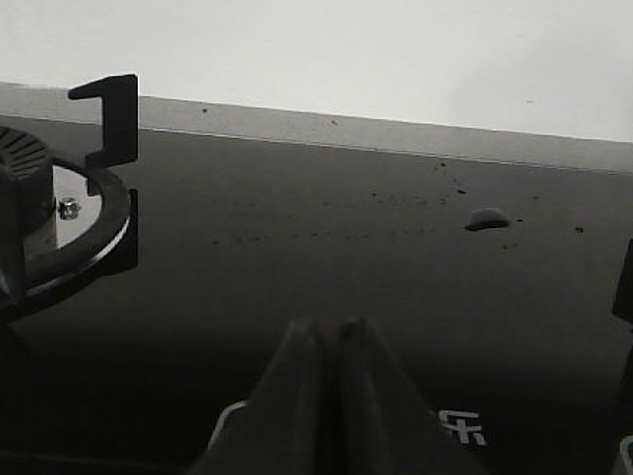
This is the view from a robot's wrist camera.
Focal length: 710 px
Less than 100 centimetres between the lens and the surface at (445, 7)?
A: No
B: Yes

B

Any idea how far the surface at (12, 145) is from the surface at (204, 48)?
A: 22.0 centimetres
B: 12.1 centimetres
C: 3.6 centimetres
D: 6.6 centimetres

A

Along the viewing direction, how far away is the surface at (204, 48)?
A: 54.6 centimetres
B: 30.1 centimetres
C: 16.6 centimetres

A

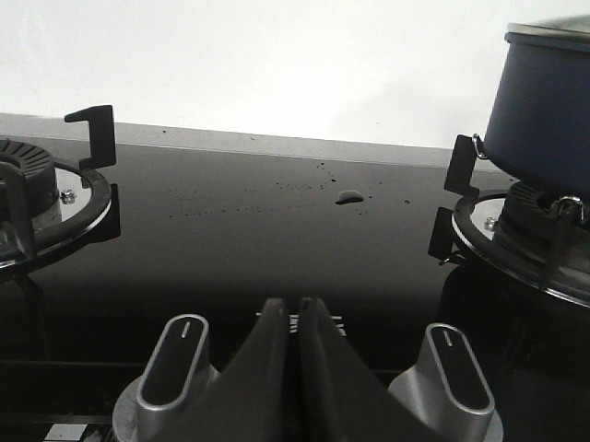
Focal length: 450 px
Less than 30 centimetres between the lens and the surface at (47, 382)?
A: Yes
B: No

A

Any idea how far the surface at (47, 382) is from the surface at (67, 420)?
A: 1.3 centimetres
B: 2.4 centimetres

B

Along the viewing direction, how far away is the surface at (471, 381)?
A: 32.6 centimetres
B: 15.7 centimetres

B

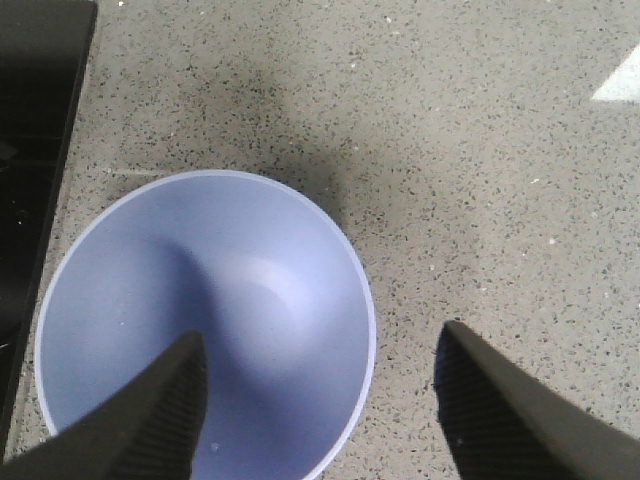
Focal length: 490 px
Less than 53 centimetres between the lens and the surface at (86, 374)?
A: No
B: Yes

B

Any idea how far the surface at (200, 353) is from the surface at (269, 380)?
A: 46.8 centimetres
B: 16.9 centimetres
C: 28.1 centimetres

B

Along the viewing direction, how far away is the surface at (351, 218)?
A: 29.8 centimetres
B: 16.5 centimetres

A

